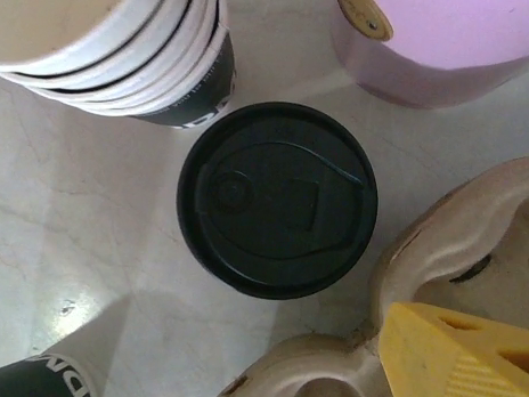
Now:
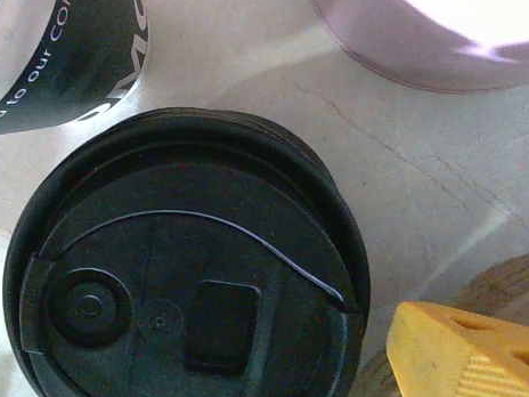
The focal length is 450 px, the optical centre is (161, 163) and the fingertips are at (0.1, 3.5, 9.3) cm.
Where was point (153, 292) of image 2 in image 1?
[264, 183]
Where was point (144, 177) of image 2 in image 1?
[259, 126]
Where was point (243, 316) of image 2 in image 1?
[310, 200]
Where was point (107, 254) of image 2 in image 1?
[241, 163]
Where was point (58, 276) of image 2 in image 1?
[217, 174]
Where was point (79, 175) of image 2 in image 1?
[220, 132]
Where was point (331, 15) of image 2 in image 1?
[348, 63]
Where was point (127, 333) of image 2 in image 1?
[251, 206]
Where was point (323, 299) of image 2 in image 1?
[352, 187]
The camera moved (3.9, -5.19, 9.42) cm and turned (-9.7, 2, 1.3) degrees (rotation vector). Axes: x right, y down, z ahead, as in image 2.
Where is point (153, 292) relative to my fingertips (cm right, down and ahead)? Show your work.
Same point in image 1: (264, 183)
Lens distortion: small
With the camera's turn undone = (264, 183) rotated by (9.7, -2, -1.3) degrees = (248, 104)
Disparity in y = 104 - 292 = -188 px
Pixels from centre = 104 - 163 = -59 px
Depth = (focal length * move down - pixels from centre * move ahead) / disparity = (450 * (-5.19) - (-59) * 9.42) / (-188) = (-2335.5 - (-555.78)) / (-188) = -1779.72 / (-188) = 9.5 cm
Right of the camera = (x - centre x) * depth / focal length = (153 - 161) * 9.5 / 450 = -0.2 cm
Down from the camera = (y - centre y) * depth / focal length = (292 - 163) * 9.5 / 450 = 2.7 cm
Offset = (right, down, depth) - fingertips = (-0.2, 2.7, 9.5) - (0.1, 3.5, 9.3) = (-0.3, -0.8, 0.2) cm
Is that point where the fingertips would close? maybe
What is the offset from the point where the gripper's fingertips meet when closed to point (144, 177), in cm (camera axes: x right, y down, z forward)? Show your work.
Same point in image 1: (259, 126)
Lens distortion: small
With the camera's turn undone = (259, 126) rotated by (9.7, -2, -1.3) degrees = (243, 46)
Disparity in y = 46 - 177 = -131 px
Pixels from centre = 46 - 163 = -117 px
Depth = (focal length * move down - pixels from centre * move ahead) / disparity = (450 * (-5.19) - (-117) * 9.42) / (-131) = (-2335.5 - (-1102.14)) / (-131) = -1233.36 / (-131) = 9.4 cm
Right of the camera = (x - centre x) * depth / focal length = (144 - 161) * 9.4 / 450 = -0.4 cm
Down from the camera = (y - centre y) * depth / focal length = (177 - 163) * 9.4 / 450 = 0.3 cm
Offset = (right, down, depth) - fingertips = (-0.4, 0.3, 9.4) - (0.1, 3.5, 9.3) = (-0.5, -3.2, 0.1) cm
Is that point where the fingertips would close? no
